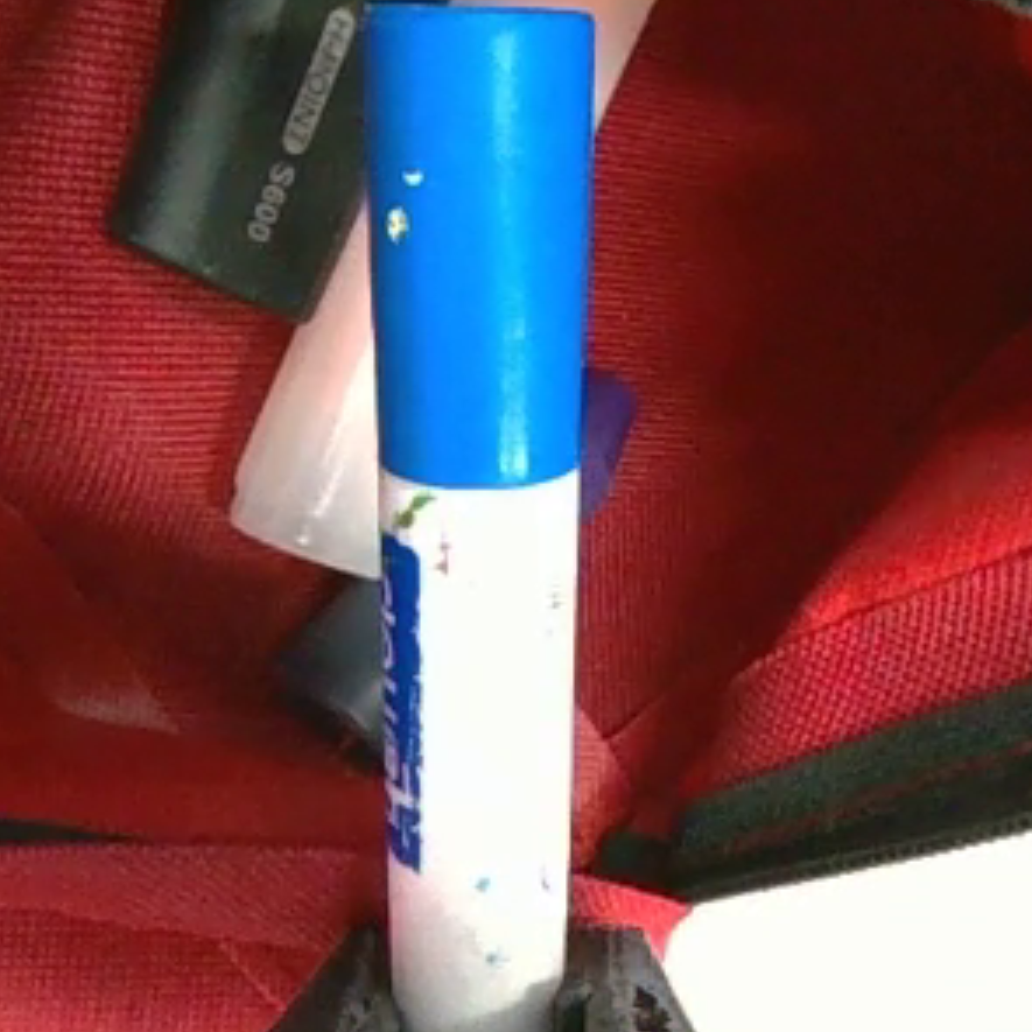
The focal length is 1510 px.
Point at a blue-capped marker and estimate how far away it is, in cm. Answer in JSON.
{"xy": [470, 71], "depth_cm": 9.3}
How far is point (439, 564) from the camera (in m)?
0.107
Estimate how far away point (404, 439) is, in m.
0.105
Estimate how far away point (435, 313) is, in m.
0.099
